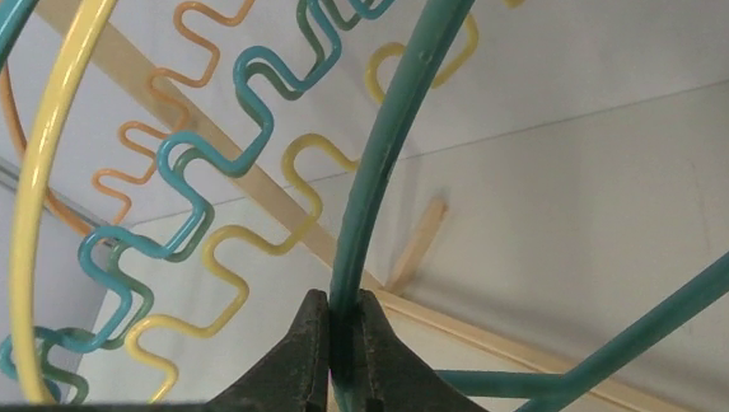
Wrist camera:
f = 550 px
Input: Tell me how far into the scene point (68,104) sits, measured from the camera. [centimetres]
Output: I'd estimate 15.3 centimetres.
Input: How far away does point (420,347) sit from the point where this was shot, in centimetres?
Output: Roughly 57.5 centimetres from the viewpoint.
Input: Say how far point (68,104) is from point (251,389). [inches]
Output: It's about 4.5 inches.
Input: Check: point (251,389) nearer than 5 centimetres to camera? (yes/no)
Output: No.
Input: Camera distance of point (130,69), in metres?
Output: The depth is 0.341 metres.
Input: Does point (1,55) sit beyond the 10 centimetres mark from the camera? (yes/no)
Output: Yes.
